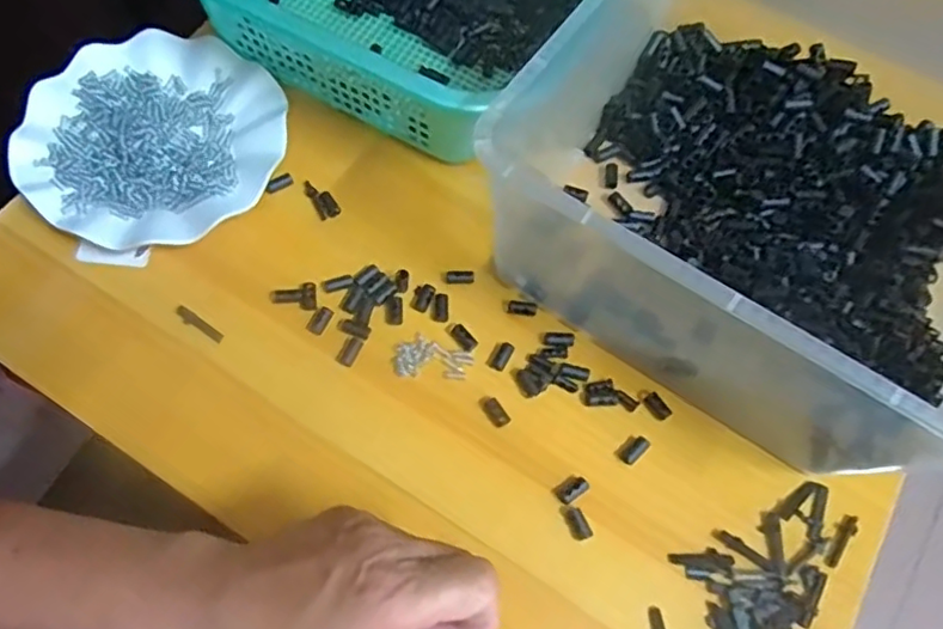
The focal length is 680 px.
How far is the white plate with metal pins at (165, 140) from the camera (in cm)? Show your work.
Endpoints: (8, 138), (288, 138)
Real span ≈ 20.1 cm
Apparent span = 288 - 8 = 280 px
Distance from the camera = focal length * real span / apparent span = 680 * 20.1 / 280 = 48.8 cm
